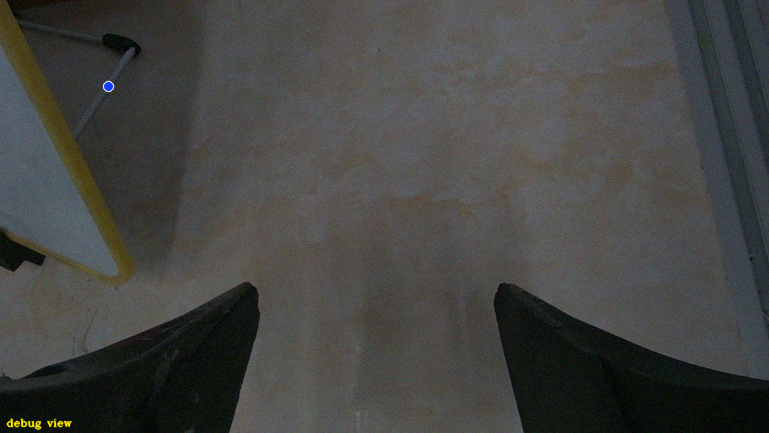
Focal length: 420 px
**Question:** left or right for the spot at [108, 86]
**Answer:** Left, no doubt.

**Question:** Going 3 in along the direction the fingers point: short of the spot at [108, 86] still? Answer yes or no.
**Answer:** Yes.

